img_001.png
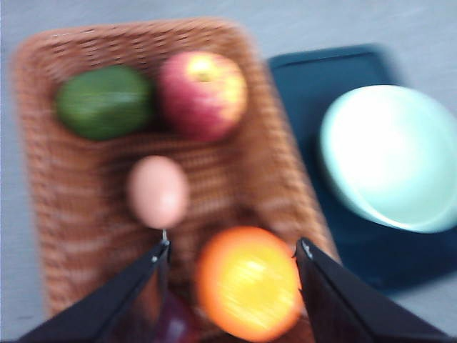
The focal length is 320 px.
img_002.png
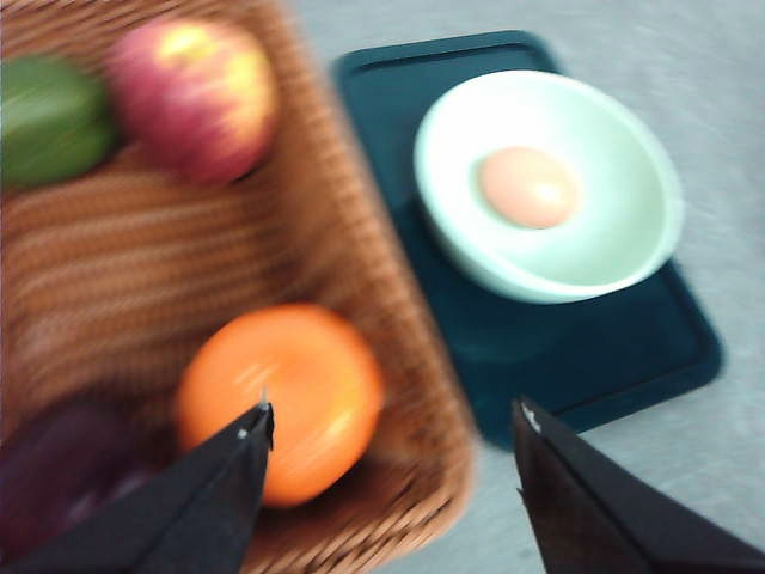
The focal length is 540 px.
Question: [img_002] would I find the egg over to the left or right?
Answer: right

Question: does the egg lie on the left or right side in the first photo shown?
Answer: left

